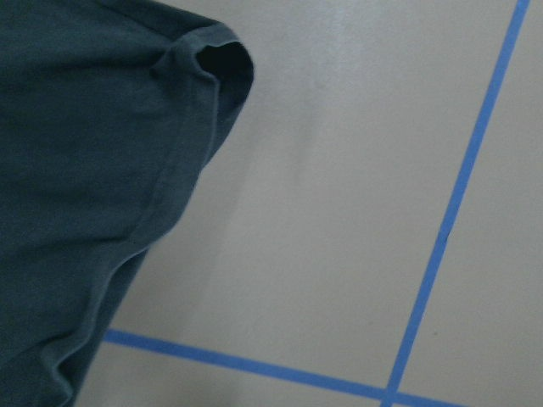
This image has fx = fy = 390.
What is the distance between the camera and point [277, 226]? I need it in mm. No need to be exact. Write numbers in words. Two hundred seventy-four millimetres.
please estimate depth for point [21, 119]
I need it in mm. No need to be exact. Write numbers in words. Two hundred twenty-eight millimetres.
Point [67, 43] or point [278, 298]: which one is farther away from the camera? Point [278, 298].
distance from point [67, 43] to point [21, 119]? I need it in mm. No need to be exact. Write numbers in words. Fifty-two millimetres.
